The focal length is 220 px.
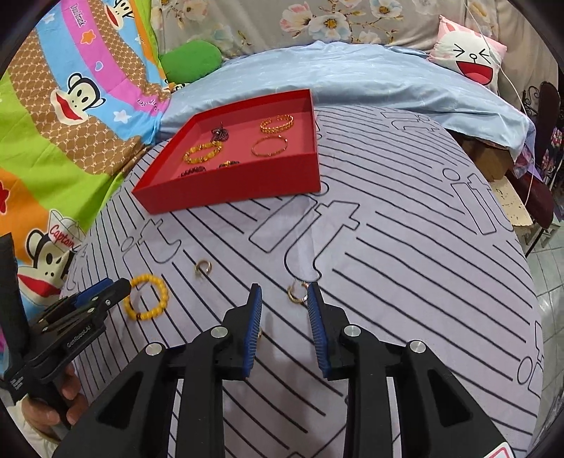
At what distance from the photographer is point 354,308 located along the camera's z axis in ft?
0.494

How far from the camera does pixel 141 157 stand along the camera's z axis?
46.7 centimetres

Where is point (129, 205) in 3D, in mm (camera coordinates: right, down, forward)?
(-267, -55, 310)

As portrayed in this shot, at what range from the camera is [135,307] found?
190 millimetres

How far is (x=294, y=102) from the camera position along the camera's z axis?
1.146 ft

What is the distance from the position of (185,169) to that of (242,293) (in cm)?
25.3

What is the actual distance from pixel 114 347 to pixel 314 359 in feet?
0.696

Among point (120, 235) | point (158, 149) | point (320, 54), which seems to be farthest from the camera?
point (320, 54)

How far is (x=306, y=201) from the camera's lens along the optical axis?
0.733ft

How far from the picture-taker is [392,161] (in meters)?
0.237

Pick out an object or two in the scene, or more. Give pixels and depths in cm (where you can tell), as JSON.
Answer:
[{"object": "yellow bead bracelet", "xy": [202, 154]}, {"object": "red tray", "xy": [229, 187], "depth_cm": 22.6}, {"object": "gold ring", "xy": [297, 294]}]

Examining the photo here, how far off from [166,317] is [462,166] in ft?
1.296

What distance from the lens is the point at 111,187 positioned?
1.275 feet

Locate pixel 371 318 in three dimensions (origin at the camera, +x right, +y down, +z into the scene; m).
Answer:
(0.064, 0.060, 0.143)

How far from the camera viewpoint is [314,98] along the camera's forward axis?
42.2 cm

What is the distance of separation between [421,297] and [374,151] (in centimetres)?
19.7

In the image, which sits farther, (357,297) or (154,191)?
(154,191)

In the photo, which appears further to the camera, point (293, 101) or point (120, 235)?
point (293, 101)
